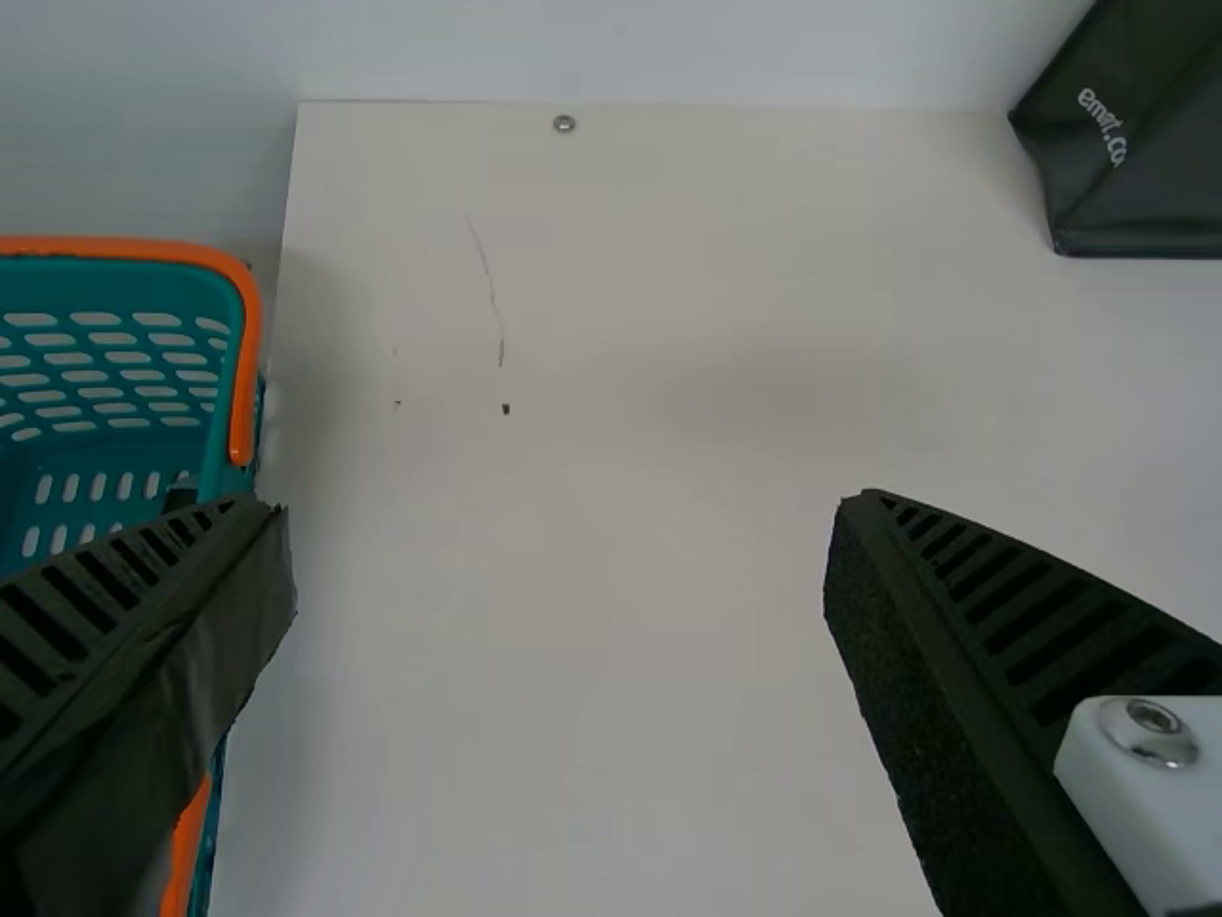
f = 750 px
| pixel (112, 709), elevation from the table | 29.2 centimetres |
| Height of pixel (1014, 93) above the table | 1.6 centimetres |
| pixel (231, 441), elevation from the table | 6.5 centimetres |
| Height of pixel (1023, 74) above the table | 3.0 centimetres |
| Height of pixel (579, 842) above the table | 0.0 centimetres |
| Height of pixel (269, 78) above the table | 2.1 centimetres |
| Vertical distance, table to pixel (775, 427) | 0.0 centimetres |
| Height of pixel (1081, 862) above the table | 30.6 centimetres |
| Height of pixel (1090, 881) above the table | 30.7 centimetres |
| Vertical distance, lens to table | 37.1 centimetres |
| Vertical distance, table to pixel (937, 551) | 28.0 centimetres |
